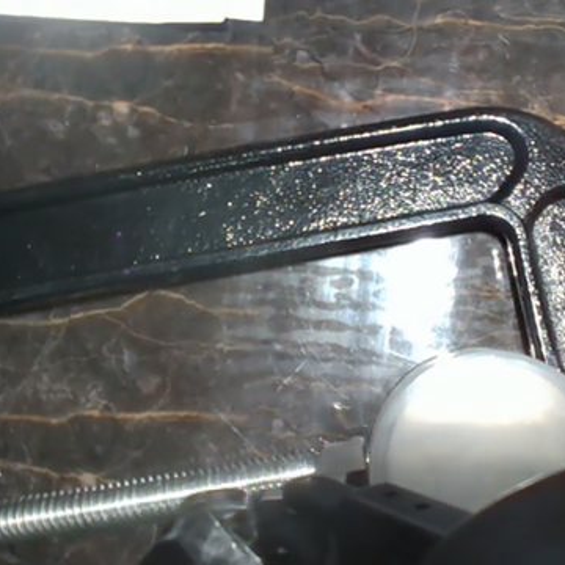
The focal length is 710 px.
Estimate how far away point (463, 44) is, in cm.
28.4
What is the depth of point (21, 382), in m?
0.278
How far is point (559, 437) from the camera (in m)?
0.189
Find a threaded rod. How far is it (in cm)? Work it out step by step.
Pixel: (135, 501)
Opposite edges: (126, 481), (133, 524)
Apparent size = √((133 - 126)² + (524 - 481)²) = 44 px
Actual size ≈ 1.5 cm
Depth = focal length × actual size / apparent size = 710 × 1.5 / 44 = 24.2 cm
